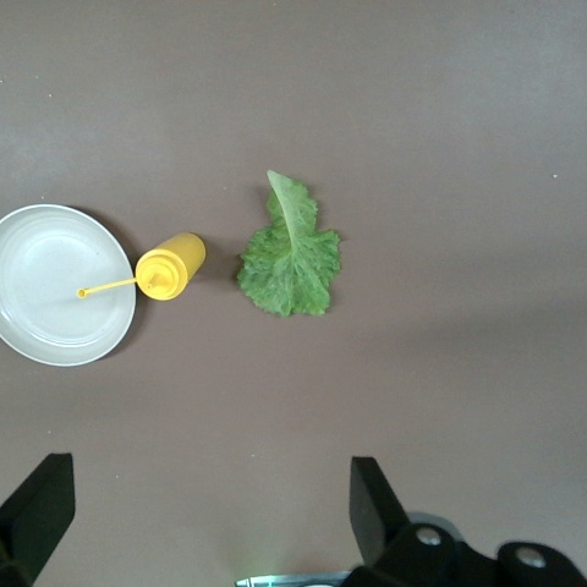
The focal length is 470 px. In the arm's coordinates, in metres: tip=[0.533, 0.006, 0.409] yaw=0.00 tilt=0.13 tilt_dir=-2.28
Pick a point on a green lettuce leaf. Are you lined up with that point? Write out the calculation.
Green lettuce leaf: pixel (289, 269)
Going straight down, the gripper lands at: (263, 274)
Error right in the picture ≈ 0.029 m
Error up in the picture ≈ 0.005 m
Picture right, in the arm's axes = (cos(yaw), sin(yaw)) = (cos(0.00), sin(0.00)) = (1.000, 0.000)
Picture up, in the arm's axes = (-sin(yaw), cos(yaw)) = (0.000, 1.000)
Move = error right * picture right + error up * picture up = 0.029 * (1.000, 0.000) + 0.005 * (0.000, 1.000) = (0.029, 0.005) m
New position = tip + move = (0.533, 0.006) + (0.029, 0.005) = (0.562, 0.011) m
Length of the move = sqrt(0.029^2 + 0.005^2) = 0.029 m
Lined up (within 0.02 m)? 0.029 >= 0.02, so no
